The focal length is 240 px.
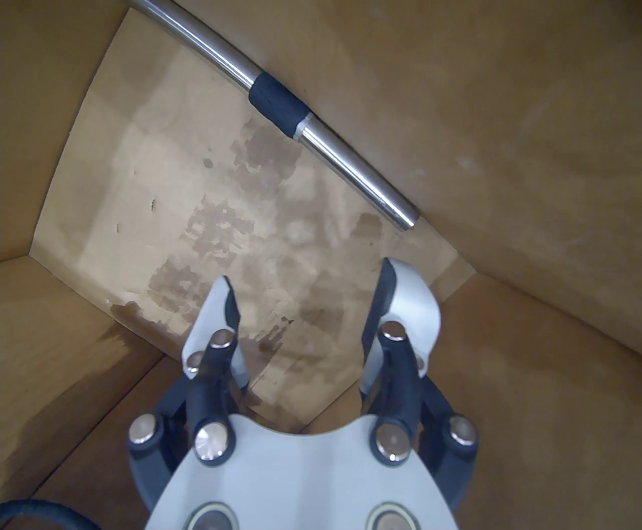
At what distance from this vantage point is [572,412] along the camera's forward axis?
8.0 cm

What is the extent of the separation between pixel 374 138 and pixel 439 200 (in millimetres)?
41

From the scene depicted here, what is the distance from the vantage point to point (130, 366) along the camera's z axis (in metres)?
0.19

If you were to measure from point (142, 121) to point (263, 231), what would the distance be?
0.353 ft

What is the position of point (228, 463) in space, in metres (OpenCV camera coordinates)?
(-0.020, 0.046, 0.057)

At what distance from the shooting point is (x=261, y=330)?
0.20 m

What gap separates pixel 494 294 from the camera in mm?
145

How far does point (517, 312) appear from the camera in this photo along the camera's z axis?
0.12 meters

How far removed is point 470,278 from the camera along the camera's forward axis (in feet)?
0.57

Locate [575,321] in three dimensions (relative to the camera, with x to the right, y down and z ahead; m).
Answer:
(0.112, 0.022, 0.096)

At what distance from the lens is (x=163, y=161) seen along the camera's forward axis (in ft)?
0.53

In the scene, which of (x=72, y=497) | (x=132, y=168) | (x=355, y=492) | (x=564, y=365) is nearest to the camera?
(x=355, y=492)

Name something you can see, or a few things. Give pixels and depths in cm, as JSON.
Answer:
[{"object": "metal tube", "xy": [332, 150], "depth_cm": 14.3}]

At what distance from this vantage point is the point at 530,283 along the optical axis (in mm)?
110

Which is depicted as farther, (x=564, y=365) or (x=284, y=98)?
(x=284, y=98)

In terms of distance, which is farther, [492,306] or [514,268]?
[492,306]

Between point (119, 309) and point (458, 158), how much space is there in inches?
9.85

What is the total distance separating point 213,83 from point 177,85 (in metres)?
0.02
